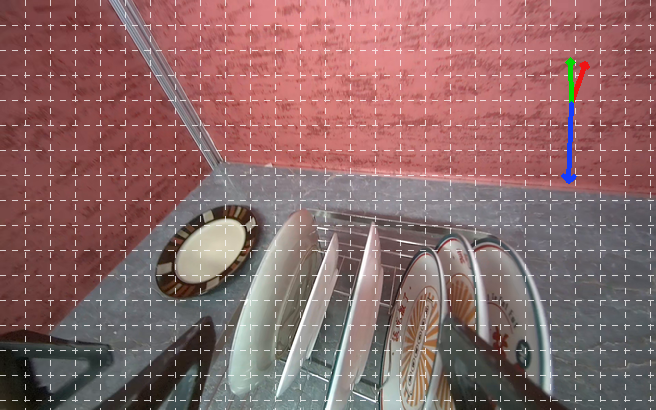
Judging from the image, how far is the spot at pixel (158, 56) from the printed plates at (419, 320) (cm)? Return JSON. {"value_cm": 81.9}
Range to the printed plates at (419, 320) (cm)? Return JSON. {"value_cm": 25.3}
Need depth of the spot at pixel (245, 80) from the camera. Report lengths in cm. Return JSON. {"value_cm": 57.6}
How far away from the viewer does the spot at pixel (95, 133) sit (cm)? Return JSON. {"value_cm": 53.9}
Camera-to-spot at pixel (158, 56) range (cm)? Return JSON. {"value_cm": 61.9}
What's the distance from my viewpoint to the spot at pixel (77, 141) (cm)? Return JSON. {"value_cm": 51.3}
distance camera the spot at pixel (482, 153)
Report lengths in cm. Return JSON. {"value_cm": 48.2}
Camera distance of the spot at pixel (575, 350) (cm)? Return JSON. {"value_cm": 28.5}
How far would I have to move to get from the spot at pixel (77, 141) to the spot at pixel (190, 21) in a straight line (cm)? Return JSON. {"value_cm": 35.7}
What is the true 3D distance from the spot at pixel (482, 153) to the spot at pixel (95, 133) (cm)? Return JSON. {"value_cm": 86.9}
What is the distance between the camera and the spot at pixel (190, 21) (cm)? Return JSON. {"value_cm": 52.7}
